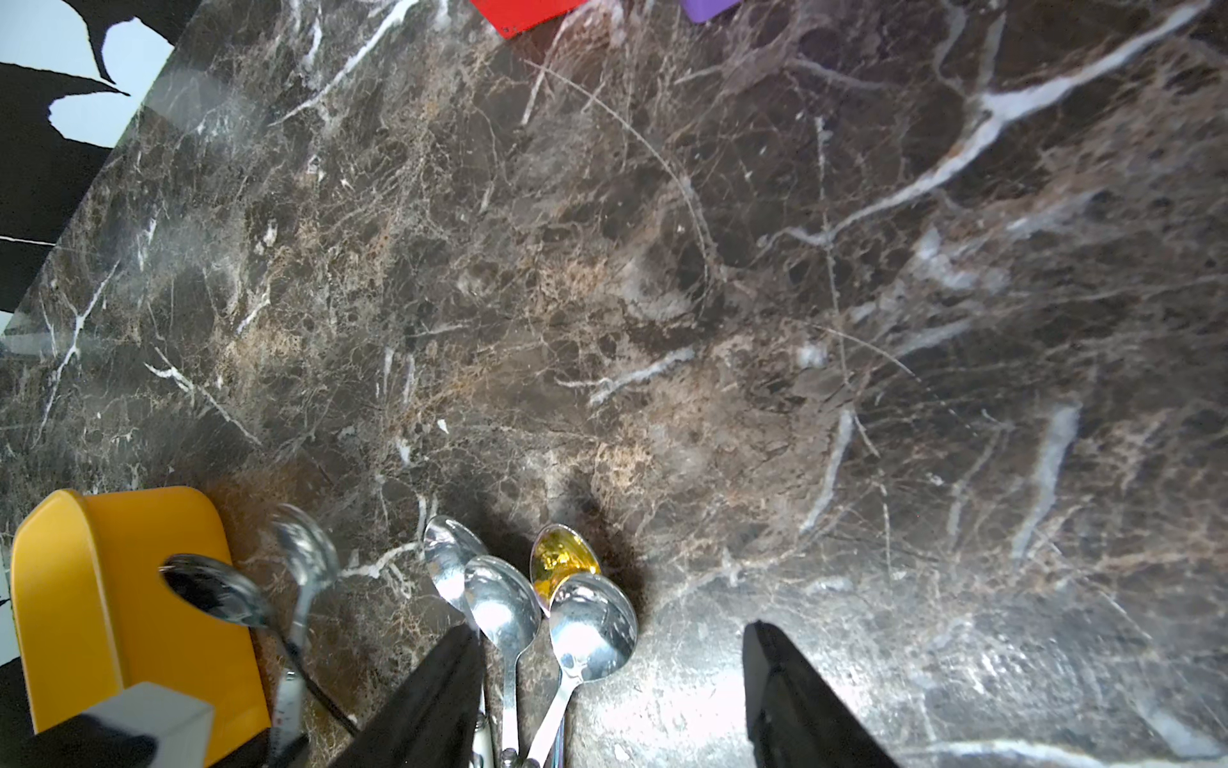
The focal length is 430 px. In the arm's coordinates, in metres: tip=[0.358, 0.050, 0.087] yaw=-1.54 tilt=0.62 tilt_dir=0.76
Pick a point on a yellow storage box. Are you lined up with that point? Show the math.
Yellow storage box: pixel (109, 633)
Spot straight below the gripper: (698, 535)
Offset right in the picture ≈ -0.305 m
Offset up in the picture ≈ -0.073 m
Picture right, in the arm's axes = (cos(yaw), sin(yaw)) = (cos(-1.54), sin(-1.54)) = (0.031, -1.000)
Picture up, in the arm's axes = (-sin(yaw), cos(yaw)) = (1.000, 0.031)
Move = offset right · picture right + offset up · picture up = -0.305 · (0.031, -1.000) + (-0.073) · (1.000, 0.031) = (-0.082, 0.303) m
Goal = tip + move = (0.358, 0.050) + (-0.082, 0.303) = (0.276, 0.353) m
Length of the move = √((-0.082)² + 0.303²) = 0.314 m
Lined up (within 0.02 m)? 0.314 ≥ 0.02, so no
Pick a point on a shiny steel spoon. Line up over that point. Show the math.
Shiny steel spoon: pixel (595, 628)
Spot straight below the gripper: (698, 535)
Offset right in the picture ≈ -0.033 m
Offset up in the picture ≈ -0.030 m
Picture right, in the arm's axes = (cos(yaw), sin(yaw)) = (cos(-1.54), sin(-1.54)) = (0.031, -1.000)
Picture up, in the arm's axes = (-sin(yaw), cos(yaw)) = (1.000, 0.031)
Move = offset right · picture right + offset up · picture up = -0.033 · (0.031, -1.000) + (-0.030) · (1.000, 0.031) = (-0.031, 0.032) m
Goal = tip + move = (0.358, 0.050) + (-0.031, 0.032) = (0.327, 0.082) m
Length of the move = √((-0.031)² + 0.032²) = 0.045 m
Lined up to begin with (within 0.02 m)? 0.045 ≥ 0.02, so no
